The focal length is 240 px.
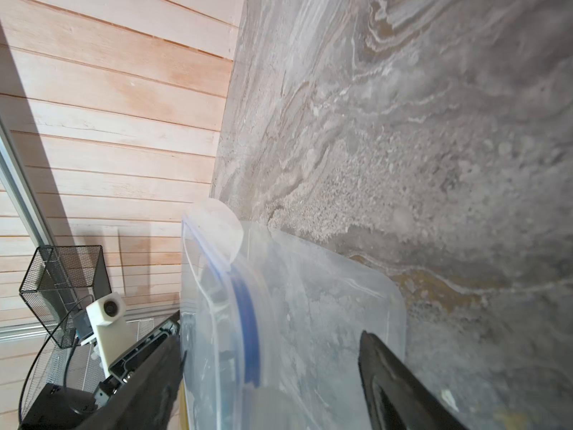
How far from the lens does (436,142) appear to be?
111 mm

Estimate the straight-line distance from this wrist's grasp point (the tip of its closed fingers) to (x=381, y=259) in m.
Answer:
0.076

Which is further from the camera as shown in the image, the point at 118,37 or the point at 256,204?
the point at 118,37

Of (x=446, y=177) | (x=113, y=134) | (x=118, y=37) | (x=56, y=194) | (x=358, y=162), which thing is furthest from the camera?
(x=56, y=194)

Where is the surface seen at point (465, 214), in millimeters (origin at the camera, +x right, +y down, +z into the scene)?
(72, 0, 101)

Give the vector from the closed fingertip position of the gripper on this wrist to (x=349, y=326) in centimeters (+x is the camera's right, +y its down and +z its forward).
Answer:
(4.6, 1.8, 6.4)

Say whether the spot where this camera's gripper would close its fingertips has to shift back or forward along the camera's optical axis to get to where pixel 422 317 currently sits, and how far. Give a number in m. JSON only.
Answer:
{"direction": "forward", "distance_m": 0.021}

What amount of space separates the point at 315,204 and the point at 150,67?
1.387 ft

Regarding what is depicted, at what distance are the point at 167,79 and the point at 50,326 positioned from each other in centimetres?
68.0

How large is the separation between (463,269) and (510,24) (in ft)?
0.276

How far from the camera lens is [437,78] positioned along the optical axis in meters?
0.111

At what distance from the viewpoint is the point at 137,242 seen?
69.9 centimetres

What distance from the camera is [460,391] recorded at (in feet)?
0.338

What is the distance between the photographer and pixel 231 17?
0.397 meters

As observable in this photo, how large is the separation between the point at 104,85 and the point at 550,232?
57.8 centimetres

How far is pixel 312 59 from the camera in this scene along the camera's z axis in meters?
0.197

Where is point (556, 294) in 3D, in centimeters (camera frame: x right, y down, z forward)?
(8.3, 2.3, 8.0)

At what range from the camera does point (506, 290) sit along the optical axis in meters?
0.090

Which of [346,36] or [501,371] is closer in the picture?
[501,371]

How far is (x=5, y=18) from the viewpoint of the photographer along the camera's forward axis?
0.323m

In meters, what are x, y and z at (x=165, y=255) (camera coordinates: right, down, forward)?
(-0.403, 0.124, 0.773)

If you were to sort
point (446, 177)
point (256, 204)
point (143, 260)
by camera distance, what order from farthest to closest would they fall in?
point (143, 260) > point (256, 204) > point (446, 177)

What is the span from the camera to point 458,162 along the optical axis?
0.340 feet

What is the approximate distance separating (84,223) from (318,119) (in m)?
0.697

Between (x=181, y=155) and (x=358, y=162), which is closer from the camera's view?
(x=358, y=162)

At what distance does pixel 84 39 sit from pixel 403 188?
519mm

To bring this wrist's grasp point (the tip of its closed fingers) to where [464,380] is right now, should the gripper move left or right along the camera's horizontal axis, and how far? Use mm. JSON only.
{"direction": "right", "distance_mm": 77}
